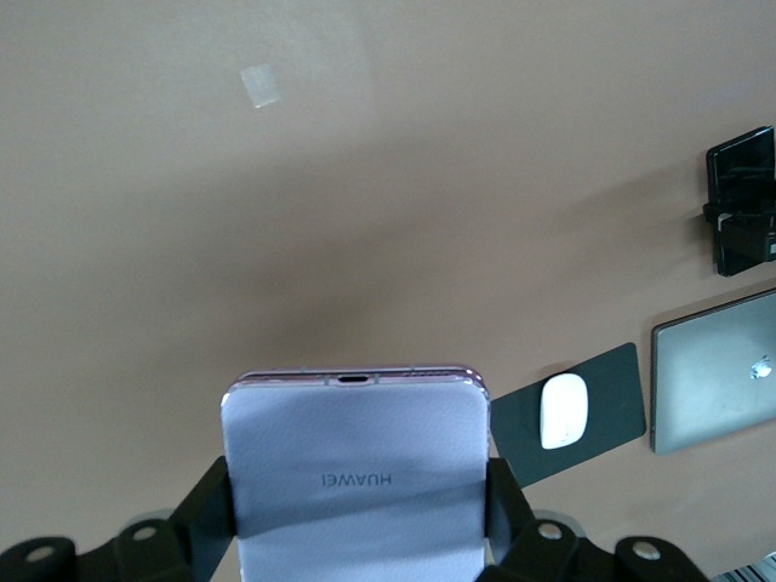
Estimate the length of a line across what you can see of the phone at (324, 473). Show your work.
True size ≈ 7.2 cm
Edges: (229, 473), (485, 473)
Apparent size = 485 − 229 = 256 px
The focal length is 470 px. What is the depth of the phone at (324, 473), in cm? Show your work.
Depth = focal length × true size ÷ apparent size = 470 × 7.2 ÷ 256 = 13.2 cm
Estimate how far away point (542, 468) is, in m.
0.63
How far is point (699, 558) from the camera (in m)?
0.79
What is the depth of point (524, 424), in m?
0.59
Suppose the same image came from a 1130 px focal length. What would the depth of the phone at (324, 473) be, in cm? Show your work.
Depth = focal length × true size ÷ apparent size = 1130 × 7.2 ÷ 256 = 31.8 cm
